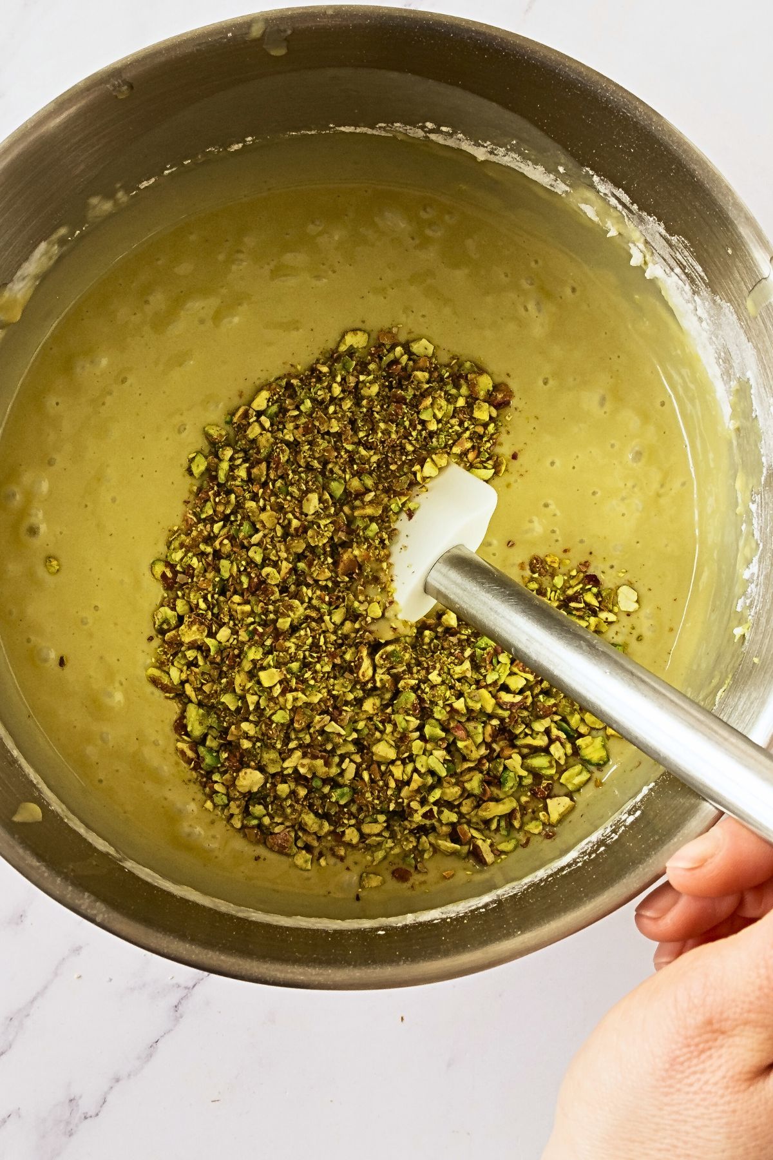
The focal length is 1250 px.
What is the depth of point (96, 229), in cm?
32.6
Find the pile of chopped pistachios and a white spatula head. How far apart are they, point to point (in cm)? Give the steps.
Pile of chopped pistachios: pixel (333, 632), depth: about 33.7 cm
White spatula head: pixel (438, 533), depth: about 32.8 cm
Gap in the image plane: about 3.9 cm
Depth gap = 33.7 - 32.8 = 0.9 cm
Total distance = sqrt(gap in the image plane^2 + depth gap^2) = sqrt(3.9^2 + 0.9^2) = 4.0 cm
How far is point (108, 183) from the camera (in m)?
0.318
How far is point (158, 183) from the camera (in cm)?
32.8
